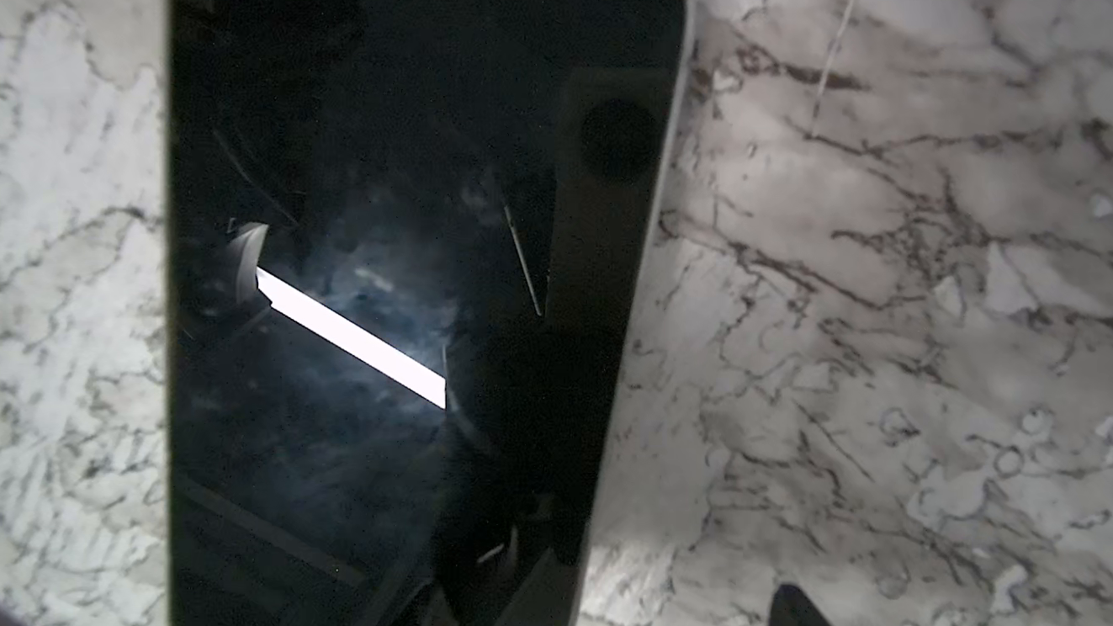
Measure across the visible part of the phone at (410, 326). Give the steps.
Real size ≈ 7.2 cm
Edges: (167, 325), (626, 328)
Apparent size = √((626 − 167)² + (328 − 325)²) = 459 px
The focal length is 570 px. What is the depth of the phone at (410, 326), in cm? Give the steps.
Depth = focal length × real size / apparent size = 570 × 7.2 / 459 = 8.9 cm
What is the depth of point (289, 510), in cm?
9.6
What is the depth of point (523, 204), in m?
0.083
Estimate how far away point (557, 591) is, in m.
0.100
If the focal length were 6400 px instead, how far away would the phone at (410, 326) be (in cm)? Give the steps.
Depth = focal length × real size / apparent size = 6400 × 7.2 / 459 = 100.4 cm
